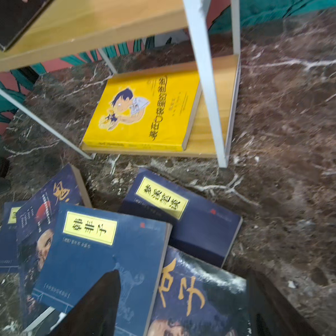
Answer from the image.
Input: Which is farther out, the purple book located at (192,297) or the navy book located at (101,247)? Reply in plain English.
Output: Of the purple book located at (192,297) and the navy book located at (101,247), the camera is farther from the navy book.
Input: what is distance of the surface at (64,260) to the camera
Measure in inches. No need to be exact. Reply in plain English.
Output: From where the picture was taken, the surface at (64,260) is about 11 in away.
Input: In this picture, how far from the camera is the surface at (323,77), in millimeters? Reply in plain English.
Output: Measured from the camera, the surface at (323,77) is 295 mm away.
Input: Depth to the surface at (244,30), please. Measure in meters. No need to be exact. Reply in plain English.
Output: The surface at (244,30) appears at a camera distance of 0.42 m.
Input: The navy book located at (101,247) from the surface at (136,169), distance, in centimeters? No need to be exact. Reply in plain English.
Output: The actual distance between the navy book located at (101,247) and the surface at (136,169) is close to 14 cm.
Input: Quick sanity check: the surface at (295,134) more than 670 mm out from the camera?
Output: No
